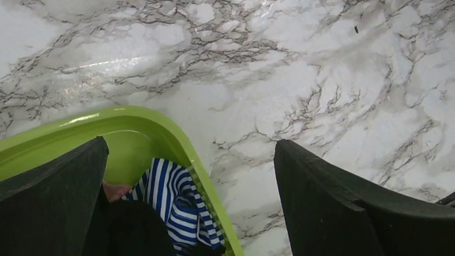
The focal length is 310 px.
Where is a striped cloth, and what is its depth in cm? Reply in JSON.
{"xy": [166, 187], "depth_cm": 30.3}
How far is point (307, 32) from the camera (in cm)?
36.6
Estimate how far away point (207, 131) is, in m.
0.354
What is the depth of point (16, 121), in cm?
31.2
